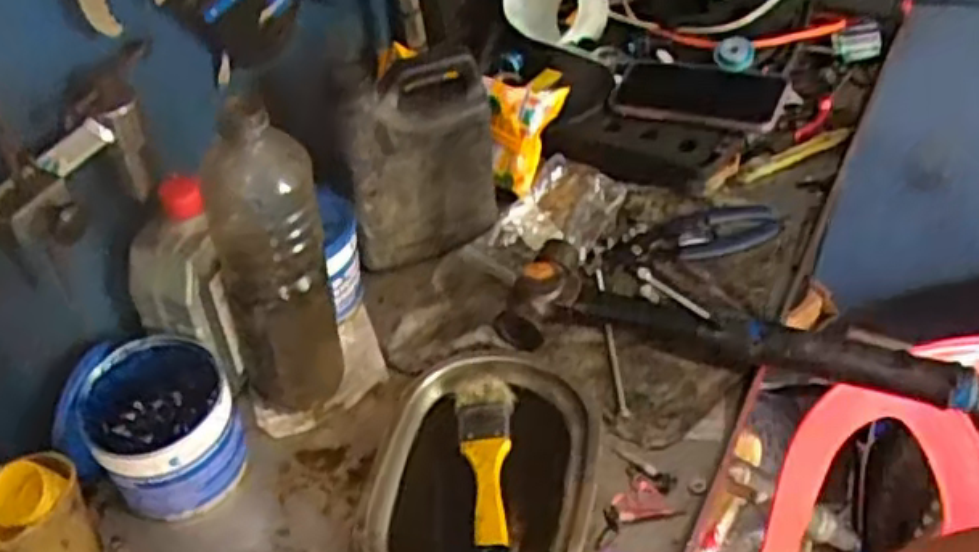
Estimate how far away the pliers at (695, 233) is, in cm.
82.6
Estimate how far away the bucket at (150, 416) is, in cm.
67.5
